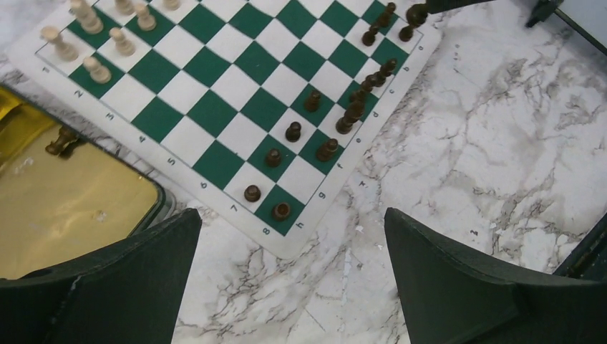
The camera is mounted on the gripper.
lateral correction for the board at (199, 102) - Left.
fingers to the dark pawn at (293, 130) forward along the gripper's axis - 14.6 cm.
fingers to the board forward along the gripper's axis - 17.6 cm.
